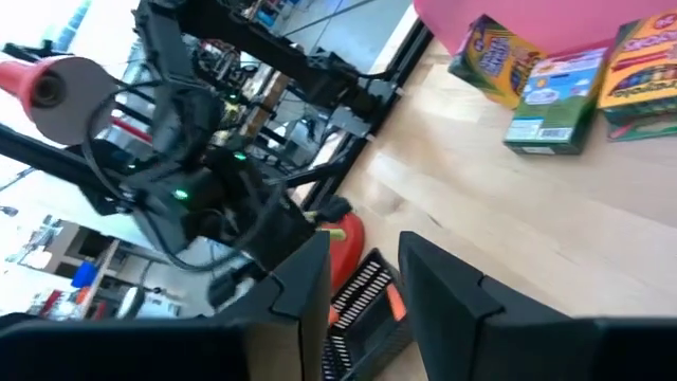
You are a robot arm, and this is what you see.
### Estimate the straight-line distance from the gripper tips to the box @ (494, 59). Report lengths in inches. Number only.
14.6

